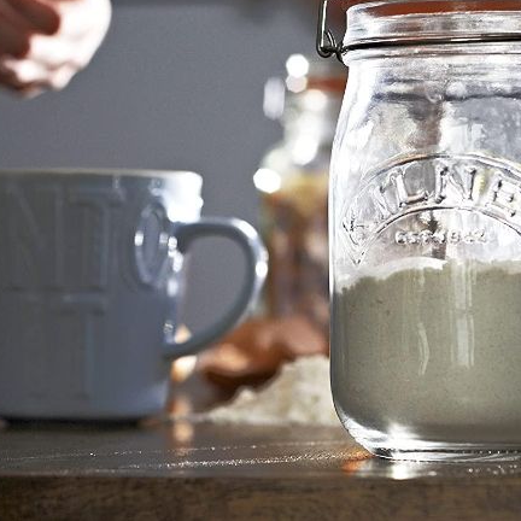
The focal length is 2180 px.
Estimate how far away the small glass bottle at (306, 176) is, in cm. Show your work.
Edge pixels: (306, 55), (286, 316)
Real size ≈ 14.9 cm
Size in the image = sqrt((306 - 286)^2 + (316 - 55)^2) = 262 px
Distance = focal length * real size / size in the image = 2180 * 14.9 / 262 = 124.0 cm
